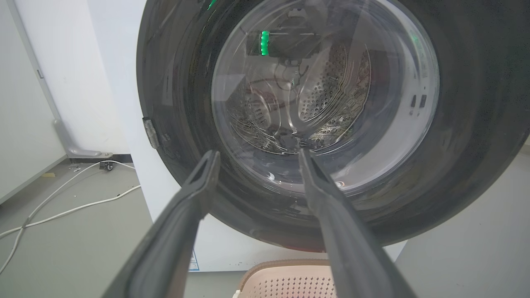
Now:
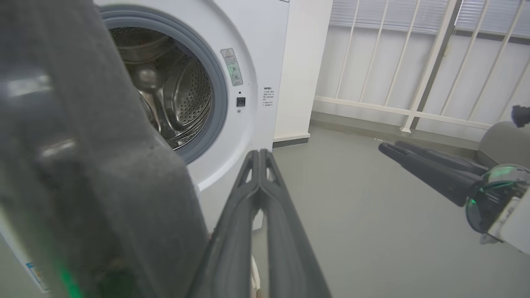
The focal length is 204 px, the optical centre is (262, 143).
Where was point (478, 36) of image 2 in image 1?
out of view
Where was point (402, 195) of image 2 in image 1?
out of view
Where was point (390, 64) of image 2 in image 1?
out of view
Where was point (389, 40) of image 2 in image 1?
out of view
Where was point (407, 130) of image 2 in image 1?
out of view
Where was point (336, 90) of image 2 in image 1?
hidden
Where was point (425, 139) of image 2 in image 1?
out of view
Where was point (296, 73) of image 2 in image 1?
hidden
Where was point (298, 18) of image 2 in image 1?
out of view
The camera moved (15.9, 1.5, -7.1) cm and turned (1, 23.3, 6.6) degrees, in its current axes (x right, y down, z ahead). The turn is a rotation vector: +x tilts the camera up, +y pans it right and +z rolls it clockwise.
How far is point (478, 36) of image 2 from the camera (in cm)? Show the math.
Match in image 1: out of view, so can't triangulate
Estimated depth ≈ 142.9 cm
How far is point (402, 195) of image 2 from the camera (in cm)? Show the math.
Match in image 1: out of view, so can't triangulate
Estimated depth ≈ 100.4 cm
